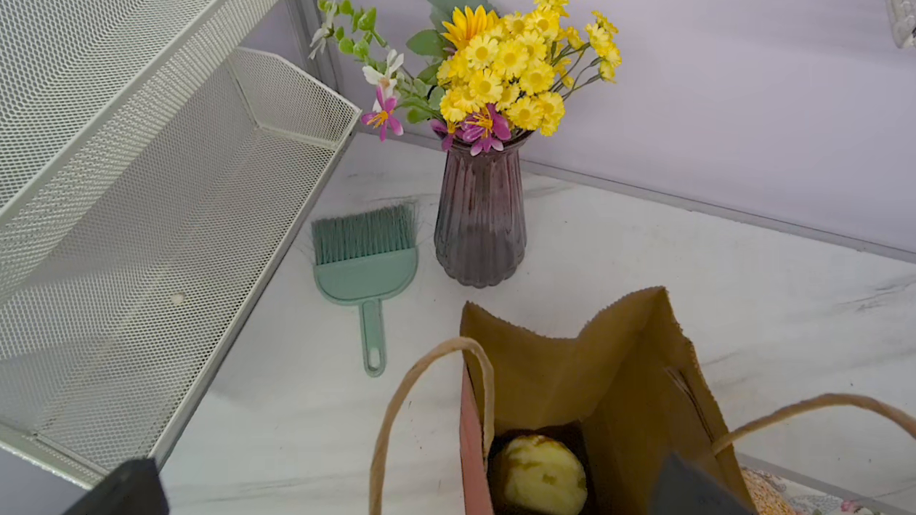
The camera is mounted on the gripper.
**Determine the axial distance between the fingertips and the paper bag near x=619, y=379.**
Around 166 millimetres to go.

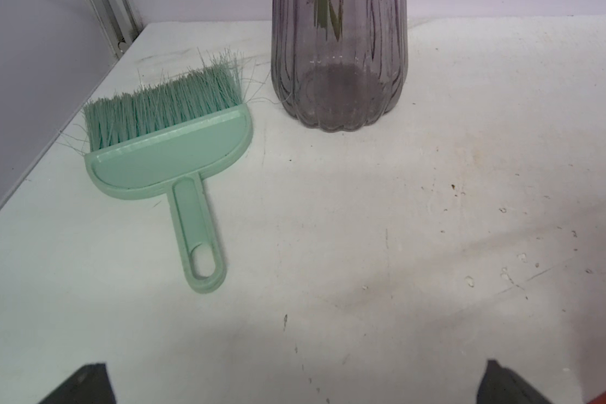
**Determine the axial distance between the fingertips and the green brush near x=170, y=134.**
Around 198 millimetres to go.

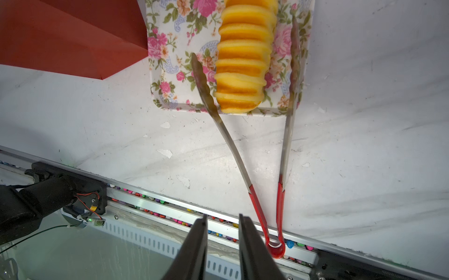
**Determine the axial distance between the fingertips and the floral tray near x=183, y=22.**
Around 206 millimetres to go.

